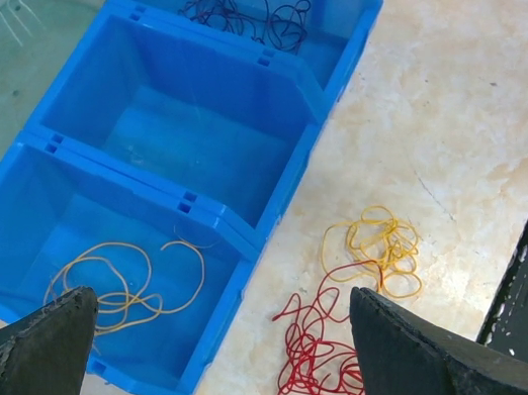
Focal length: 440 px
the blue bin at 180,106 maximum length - 246 millimetres
